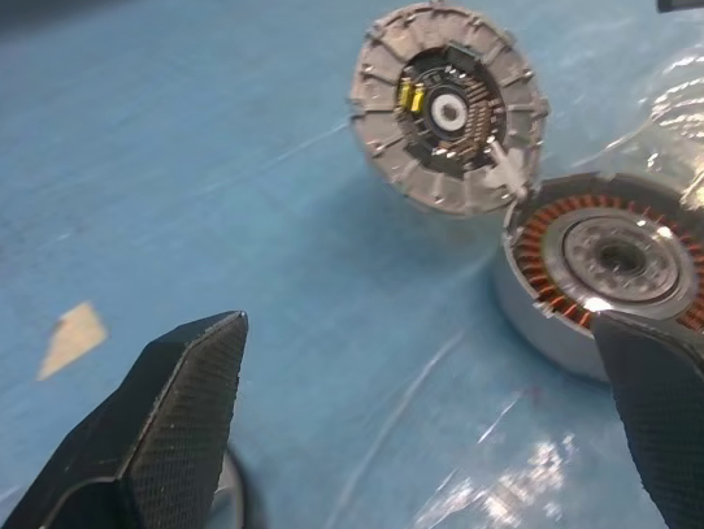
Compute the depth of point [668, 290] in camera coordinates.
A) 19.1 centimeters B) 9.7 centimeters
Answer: A
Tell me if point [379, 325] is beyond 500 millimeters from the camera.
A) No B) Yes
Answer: A
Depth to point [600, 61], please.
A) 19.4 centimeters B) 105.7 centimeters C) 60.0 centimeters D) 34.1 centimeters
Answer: D
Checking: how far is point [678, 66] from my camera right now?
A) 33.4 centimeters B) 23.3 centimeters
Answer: A
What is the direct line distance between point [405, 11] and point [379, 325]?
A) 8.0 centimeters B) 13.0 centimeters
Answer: B
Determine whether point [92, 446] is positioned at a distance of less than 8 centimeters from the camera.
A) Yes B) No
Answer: A
